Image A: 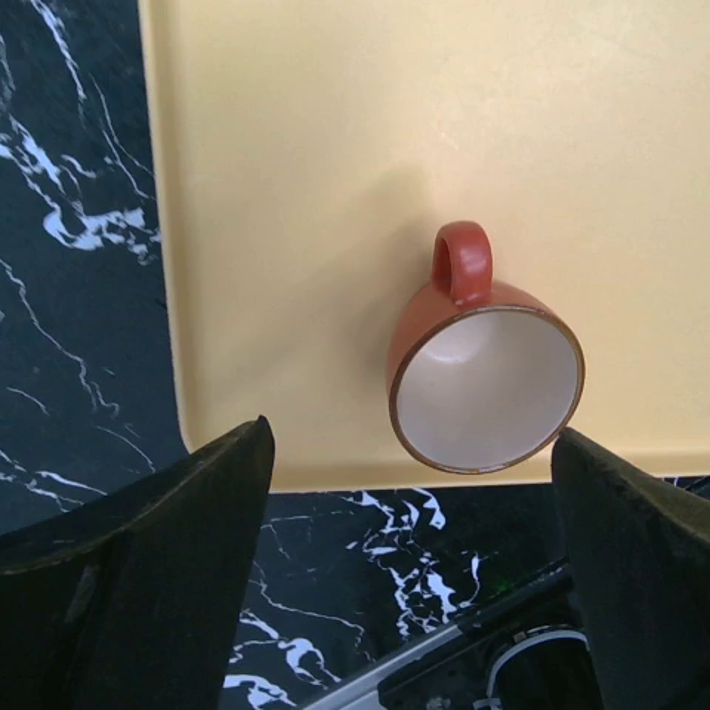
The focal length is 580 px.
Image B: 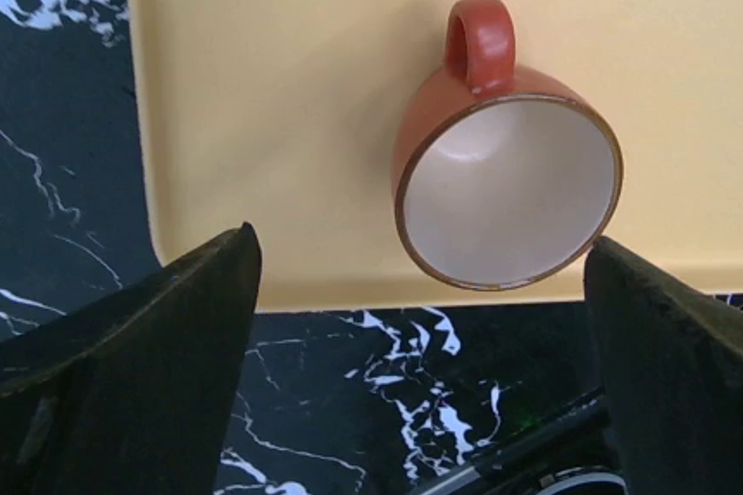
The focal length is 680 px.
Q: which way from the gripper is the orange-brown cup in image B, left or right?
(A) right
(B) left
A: A
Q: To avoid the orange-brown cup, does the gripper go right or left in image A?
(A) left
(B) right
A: A
